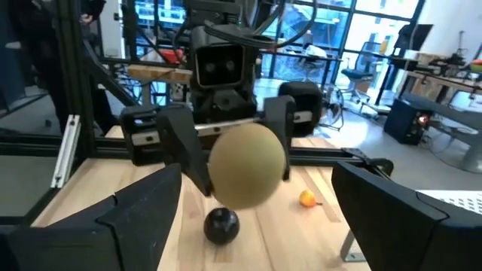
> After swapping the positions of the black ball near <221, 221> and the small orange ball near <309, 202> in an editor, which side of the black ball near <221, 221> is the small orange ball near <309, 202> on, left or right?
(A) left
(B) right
A
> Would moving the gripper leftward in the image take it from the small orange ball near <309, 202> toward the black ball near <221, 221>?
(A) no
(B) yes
B
